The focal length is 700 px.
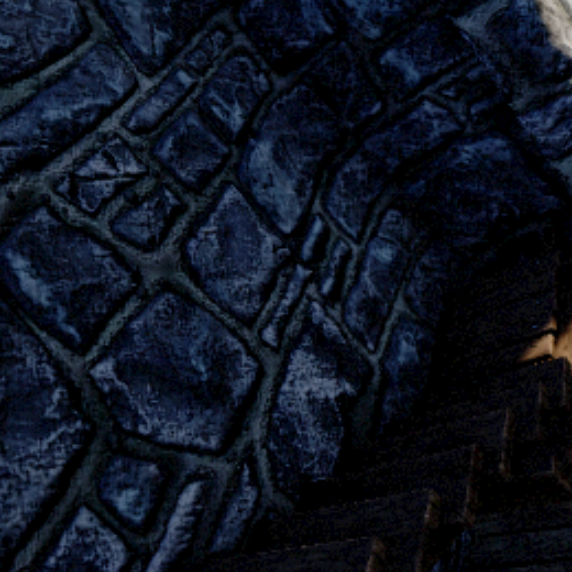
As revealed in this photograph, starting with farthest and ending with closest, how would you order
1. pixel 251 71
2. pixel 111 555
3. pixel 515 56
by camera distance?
pixel 251 71 → pixel 515 56 → pixel 111 555

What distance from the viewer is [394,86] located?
15.6 feet

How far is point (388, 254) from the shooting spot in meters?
4.97

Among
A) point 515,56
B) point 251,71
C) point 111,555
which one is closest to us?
point 111,555

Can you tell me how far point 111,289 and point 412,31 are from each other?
8.59 feet

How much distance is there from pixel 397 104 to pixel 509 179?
947mm

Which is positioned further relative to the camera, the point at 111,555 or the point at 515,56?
the point at 515,56

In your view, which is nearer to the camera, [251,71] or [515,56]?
[515,56]

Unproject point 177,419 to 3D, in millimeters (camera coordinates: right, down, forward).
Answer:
(-506, 583, 3291)

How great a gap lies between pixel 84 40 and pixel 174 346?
5.68ft

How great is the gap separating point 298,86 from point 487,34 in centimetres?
132

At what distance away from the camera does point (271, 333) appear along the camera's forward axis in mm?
3906

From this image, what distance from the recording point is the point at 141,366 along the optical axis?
325cm

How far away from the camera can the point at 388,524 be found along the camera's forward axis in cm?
279

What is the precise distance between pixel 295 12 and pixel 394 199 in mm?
1517

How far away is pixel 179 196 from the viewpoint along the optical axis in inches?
148

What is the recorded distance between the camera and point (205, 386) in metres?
3.47

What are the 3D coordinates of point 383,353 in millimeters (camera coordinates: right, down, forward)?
(597, 386, 4541)

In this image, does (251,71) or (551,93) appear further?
(251,71)

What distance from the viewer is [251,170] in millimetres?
4259

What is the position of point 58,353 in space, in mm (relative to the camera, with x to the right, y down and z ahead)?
(-966, 266, 2975)

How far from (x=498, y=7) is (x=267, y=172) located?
1.66 m

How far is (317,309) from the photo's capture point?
4.24m
